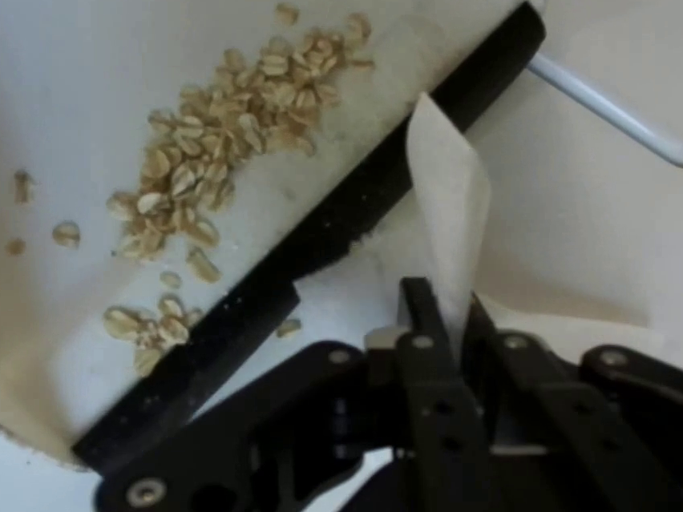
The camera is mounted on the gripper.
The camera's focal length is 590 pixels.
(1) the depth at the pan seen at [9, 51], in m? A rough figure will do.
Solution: About 0.17 metres.
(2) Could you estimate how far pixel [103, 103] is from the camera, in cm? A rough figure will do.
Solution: About 17 centimetres.
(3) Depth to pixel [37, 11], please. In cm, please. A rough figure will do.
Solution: 17 centimetres or so.
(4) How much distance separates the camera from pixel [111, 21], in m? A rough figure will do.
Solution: It's 0.17 metres away.
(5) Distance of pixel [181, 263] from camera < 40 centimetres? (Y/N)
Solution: Y
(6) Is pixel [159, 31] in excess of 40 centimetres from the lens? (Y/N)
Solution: N
